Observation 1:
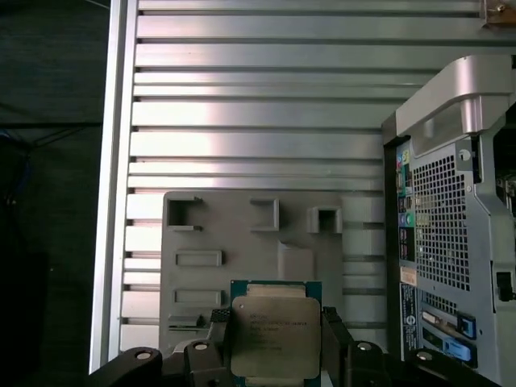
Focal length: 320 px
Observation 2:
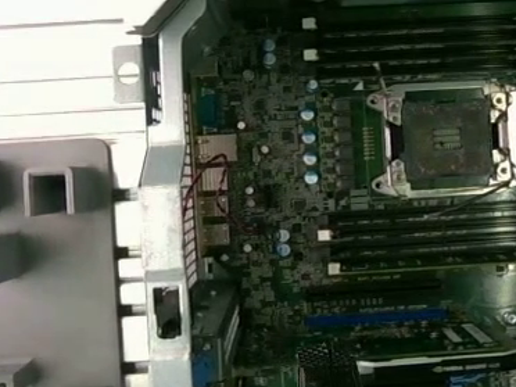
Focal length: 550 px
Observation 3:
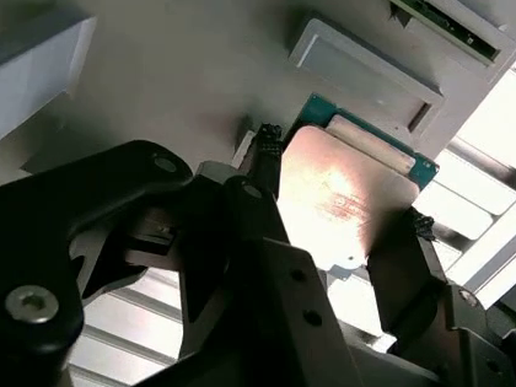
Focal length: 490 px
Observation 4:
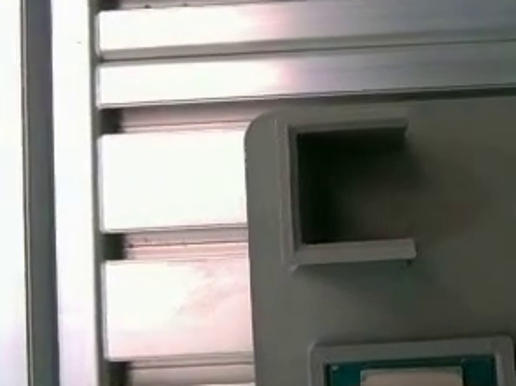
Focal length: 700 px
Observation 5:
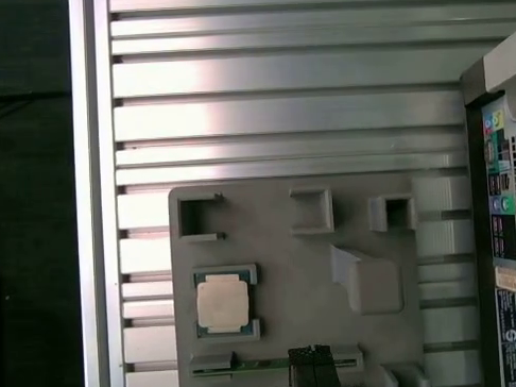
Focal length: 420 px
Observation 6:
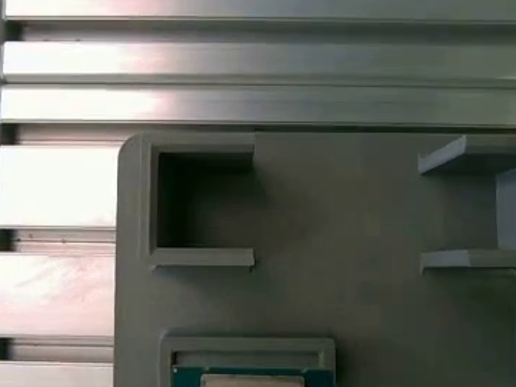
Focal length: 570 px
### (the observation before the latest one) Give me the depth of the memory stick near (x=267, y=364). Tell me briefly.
35.6 centimetres or so.

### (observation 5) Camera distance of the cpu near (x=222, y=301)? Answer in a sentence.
Its depth is about 35.8 centimetres.

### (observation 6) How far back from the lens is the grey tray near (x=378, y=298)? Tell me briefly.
Around 20.1 centimetres.

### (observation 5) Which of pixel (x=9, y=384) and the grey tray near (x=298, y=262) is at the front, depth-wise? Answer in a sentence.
The nearer one is the grey tray near (x=298, y=262).

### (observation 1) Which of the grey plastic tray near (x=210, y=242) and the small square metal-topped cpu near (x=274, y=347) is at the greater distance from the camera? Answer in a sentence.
The grey plastic tray, it's more distant.

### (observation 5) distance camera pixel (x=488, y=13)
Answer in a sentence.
I'd estimate 38.1 centimetres.

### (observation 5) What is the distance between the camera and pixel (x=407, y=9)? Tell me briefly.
Close to 38.5 centimetres.

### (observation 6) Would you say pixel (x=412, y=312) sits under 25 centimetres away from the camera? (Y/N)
Y

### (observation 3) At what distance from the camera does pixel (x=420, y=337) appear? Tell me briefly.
Roughly 10.9 centimetres from the viewpoint.

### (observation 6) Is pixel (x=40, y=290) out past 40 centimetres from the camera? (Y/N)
N

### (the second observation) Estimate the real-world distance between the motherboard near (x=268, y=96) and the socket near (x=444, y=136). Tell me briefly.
Estimated: 11.9 centimetres.

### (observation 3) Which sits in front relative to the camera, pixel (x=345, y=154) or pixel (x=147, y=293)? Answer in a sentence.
Pixel (x=345, y=154) is nearer.

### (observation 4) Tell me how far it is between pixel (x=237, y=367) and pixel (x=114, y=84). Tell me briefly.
Straight line: 9.8 centimetres.

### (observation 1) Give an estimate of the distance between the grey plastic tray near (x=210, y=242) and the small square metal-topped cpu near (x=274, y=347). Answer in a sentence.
It's about 24.6 centimetres.

